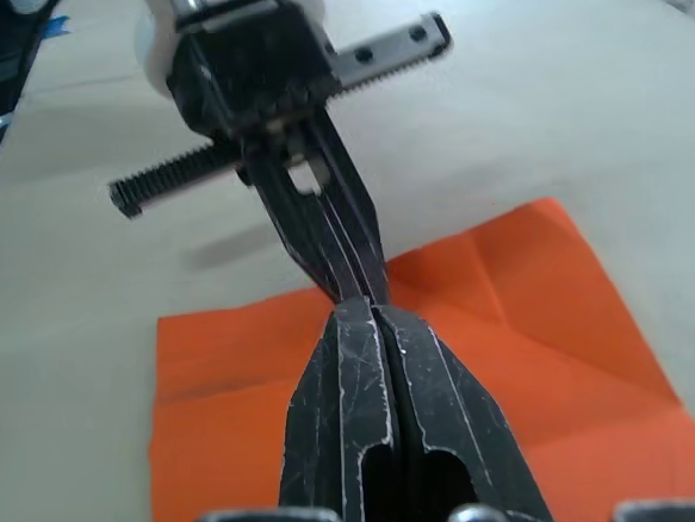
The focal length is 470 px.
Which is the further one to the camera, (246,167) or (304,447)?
(246,167)

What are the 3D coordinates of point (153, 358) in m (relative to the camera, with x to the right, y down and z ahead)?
(-0.074, 0.037, 0.177)

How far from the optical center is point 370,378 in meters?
0.067

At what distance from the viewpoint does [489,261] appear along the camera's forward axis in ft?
0.598

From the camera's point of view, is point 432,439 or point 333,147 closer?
point 432,439

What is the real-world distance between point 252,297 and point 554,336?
115mm

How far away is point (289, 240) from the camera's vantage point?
145 mm

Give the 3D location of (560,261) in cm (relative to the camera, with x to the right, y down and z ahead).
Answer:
(8.1, 0.0, 17.8)

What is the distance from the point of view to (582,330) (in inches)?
6.32

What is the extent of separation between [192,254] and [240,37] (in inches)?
4.24

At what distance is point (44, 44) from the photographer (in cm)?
40.1

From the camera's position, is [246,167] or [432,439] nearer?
[432,439]

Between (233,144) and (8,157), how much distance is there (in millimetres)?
215

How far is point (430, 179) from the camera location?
0.224 meters

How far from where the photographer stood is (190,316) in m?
0.188

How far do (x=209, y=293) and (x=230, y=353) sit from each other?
0.108 ft

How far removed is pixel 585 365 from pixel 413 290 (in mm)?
64

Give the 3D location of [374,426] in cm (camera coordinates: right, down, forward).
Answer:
(0.3, 2.1, 6.0)

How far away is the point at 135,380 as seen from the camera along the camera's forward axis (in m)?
0.172

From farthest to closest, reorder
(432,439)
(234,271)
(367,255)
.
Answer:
(234,271), (367,255), (432,439)

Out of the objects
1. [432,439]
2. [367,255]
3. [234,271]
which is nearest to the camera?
[432,439]

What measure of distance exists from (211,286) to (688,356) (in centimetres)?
17.7

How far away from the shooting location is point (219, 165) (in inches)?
6.35
